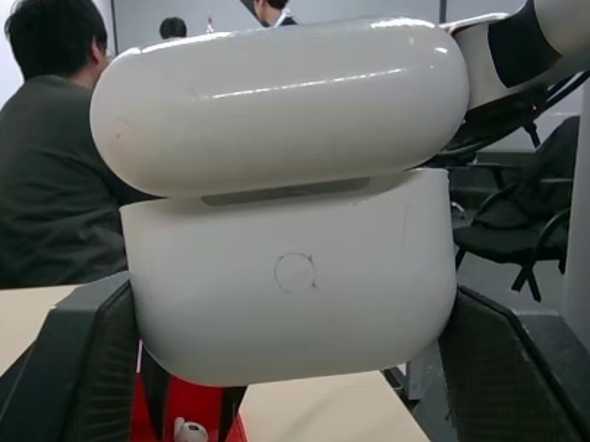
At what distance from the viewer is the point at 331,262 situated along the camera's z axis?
3.35 inches

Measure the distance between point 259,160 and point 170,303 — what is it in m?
0.026

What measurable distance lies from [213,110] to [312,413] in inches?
15.50

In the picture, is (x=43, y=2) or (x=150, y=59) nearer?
(x=150, y=59)

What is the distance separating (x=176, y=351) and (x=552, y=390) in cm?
5.2

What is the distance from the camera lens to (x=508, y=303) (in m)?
0.082

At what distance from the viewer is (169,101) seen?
7.6 centimetres

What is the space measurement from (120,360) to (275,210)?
3.1cm

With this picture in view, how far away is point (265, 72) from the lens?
77mm

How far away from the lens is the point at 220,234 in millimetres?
86

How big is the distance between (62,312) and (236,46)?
1.70 inches

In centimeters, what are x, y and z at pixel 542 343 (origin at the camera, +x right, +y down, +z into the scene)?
(3.0, 1.5, 7.2)

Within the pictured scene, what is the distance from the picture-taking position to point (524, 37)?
36.2cm

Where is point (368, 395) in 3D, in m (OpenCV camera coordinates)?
(0.057, 0.139, 0.462)

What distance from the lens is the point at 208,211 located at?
8.6 cm

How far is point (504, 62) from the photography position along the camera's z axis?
37.1 centimetres

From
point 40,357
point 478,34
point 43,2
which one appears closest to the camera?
point 40,357

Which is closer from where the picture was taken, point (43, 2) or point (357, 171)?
point (357, 171)

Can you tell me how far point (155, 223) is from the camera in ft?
0.287

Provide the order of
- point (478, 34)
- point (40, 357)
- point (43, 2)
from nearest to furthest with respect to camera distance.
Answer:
point (40, 357) < point (478, 34) < point (43, 2)

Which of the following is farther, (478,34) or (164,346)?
(478,34)

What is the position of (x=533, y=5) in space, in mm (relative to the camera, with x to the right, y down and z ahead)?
(138, -126, 359)
